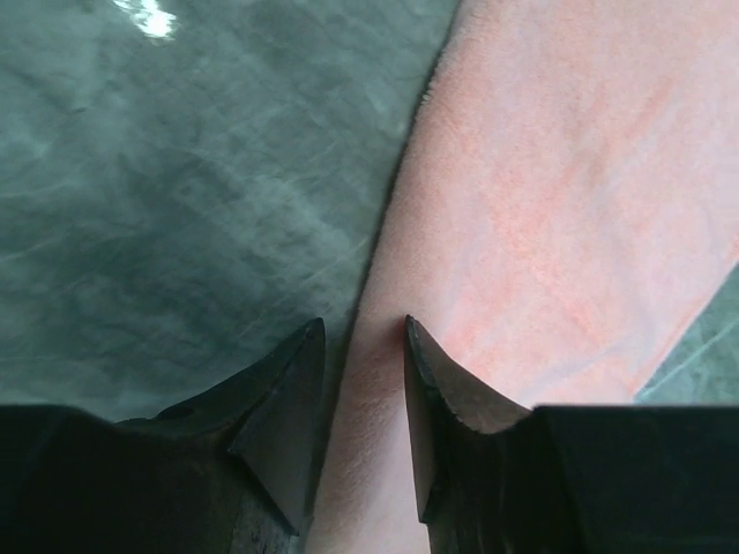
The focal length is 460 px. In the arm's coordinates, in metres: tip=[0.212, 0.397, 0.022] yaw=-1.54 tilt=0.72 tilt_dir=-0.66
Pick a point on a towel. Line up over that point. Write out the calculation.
Towel: at (560, 236)
Going straight down, the gripper lands at: (351, 322)
Gap right in the image ≈ 0.100 m
Gap up in the image ≈ 0.018 m
Image right, in the arm's axes = (cos(yaw), sin(yaw)) = (cos(-1.54), sin(-1.54)) = (0.031, -1.000)
Image up, in the arm's axes = (-sin(yaw), cos(yaw)) = (1.000, 0.031)
Move = gap right × image right + gap up × image up = 0.100 × (0.031, -1.000) + 0.018 × (1.000, 0.031) = (0.021, -0.099) m
Target = tip + move = (0.212, 0.397) + (0.021, -0.099) = (0.233, 0.298) m
Length of the move = √(0.021² + (-0.099)²) = 0.101 m
Lined up already (within 0.02 m)? 0.101 ≥ 0.02, so no
